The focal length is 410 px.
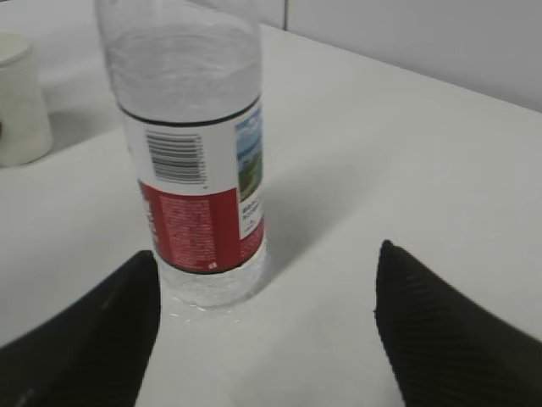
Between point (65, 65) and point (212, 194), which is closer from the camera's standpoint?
point (212, 194)

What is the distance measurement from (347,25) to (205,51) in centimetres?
43.2

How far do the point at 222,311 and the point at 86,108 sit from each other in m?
0.29

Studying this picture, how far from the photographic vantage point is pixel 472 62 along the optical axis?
45.8 centimetres

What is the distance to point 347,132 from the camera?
39.4 cm

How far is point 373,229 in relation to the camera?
29.2 cm

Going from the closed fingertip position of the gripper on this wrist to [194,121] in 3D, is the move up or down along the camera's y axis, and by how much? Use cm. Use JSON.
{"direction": "up", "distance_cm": 5.1}

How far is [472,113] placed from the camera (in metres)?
0.42

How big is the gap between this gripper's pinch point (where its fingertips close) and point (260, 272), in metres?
0.13

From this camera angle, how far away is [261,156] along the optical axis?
0.660ft

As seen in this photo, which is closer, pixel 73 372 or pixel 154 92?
pixel 73 372

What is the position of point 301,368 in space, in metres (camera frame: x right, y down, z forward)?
(0.015, 0.091, 0.212)

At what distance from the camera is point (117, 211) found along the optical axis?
0.997 ft

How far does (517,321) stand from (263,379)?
0.477ft

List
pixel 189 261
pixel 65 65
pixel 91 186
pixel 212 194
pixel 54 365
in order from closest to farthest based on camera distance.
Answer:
1. pixel 54 365
2. pixel 212 194
3. pixel 189 261
4. pixel 91 186
5. pixel 65 65

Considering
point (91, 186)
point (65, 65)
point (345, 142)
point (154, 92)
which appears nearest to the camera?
point (154, 92)

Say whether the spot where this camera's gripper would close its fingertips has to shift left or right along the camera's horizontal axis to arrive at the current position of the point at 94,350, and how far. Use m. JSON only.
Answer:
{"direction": "left", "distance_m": 0.032}

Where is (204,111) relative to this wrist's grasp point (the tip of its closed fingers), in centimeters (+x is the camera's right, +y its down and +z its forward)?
(-2.5, -5.5, 3.9)

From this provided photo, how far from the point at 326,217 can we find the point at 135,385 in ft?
0.70

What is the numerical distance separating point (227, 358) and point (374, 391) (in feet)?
0.24

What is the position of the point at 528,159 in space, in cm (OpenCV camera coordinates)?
(22.0, -2.4, 36.1)

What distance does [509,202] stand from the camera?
31.6 centimetres

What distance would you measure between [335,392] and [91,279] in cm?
15.7

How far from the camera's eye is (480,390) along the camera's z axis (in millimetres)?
69

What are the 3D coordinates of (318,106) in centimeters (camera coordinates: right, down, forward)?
(4.8, -8.5, 43.4)

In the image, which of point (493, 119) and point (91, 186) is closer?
point (91, 186)

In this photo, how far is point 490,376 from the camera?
66 mm
